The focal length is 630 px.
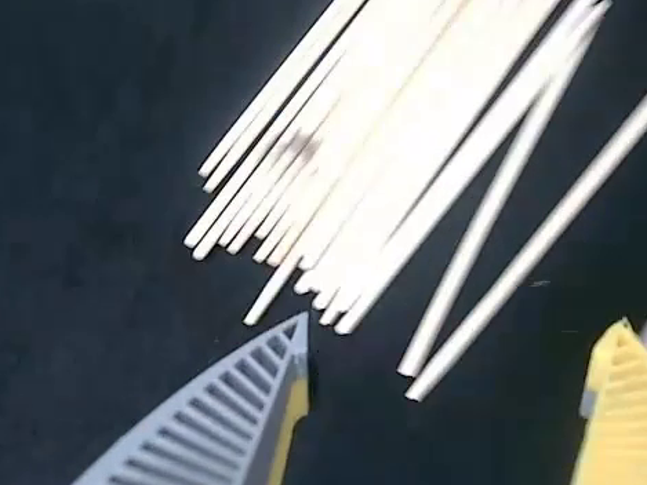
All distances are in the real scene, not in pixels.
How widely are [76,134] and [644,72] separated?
273 millimetres

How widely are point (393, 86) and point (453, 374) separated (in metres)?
0.14

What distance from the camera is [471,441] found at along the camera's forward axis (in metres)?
0.27

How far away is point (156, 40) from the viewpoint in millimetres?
309

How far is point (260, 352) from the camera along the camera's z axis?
119 millimetres

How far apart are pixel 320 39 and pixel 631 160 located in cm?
15.7

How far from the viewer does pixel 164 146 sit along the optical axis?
0.30 metres

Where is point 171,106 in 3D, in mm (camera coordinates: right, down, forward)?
(-73, -65, 304)

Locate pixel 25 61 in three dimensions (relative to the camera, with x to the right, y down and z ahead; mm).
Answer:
(-144, -88, 310)

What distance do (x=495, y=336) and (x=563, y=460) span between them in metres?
0.06

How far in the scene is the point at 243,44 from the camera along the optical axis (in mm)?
306

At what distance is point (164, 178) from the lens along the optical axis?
29.8cm

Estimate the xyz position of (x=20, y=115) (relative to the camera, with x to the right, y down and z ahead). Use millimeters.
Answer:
(-145, -61, 307)

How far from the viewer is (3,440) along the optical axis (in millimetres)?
285

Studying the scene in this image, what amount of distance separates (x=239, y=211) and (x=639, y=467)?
0.23 meters

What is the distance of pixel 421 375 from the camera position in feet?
0.91

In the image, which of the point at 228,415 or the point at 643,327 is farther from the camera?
the point at 643,327

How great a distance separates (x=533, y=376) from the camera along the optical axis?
0.28m

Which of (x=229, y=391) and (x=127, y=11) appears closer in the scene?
(x=229, y=391)

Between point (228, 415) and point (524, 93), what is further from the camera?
point (524, 93)

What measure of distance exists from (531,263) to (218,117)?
0.530ft
